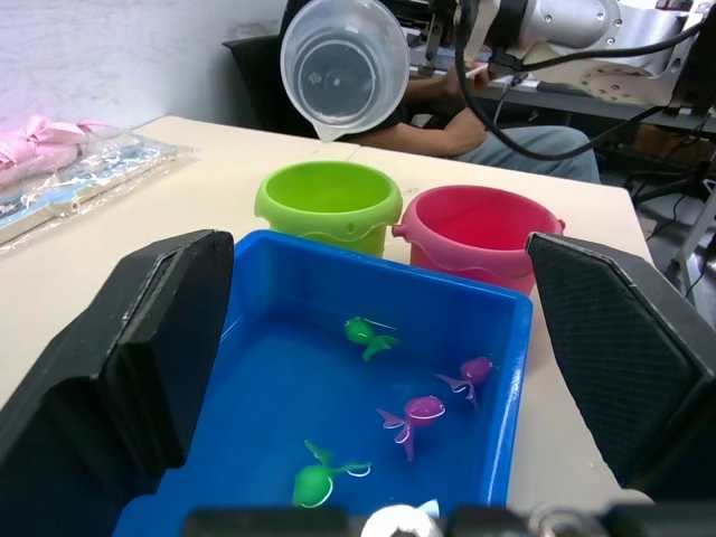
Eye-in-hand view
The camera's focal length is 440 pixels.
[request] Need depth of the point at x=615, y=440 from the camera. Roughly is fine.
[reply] 7 centimeters
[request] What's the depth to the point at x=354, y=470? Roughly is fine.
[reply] 23 centimeters
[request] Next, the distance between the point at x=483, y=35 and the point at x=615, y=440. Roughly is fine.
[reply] 30 centimeters
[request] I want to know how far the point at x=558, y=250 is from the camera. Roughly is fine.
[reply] 8 centimeters
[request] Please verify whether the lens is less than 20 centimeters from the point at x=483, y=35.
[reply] Nope
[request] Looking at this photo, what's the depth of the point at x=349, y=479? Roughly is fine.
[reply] 23 centimeters
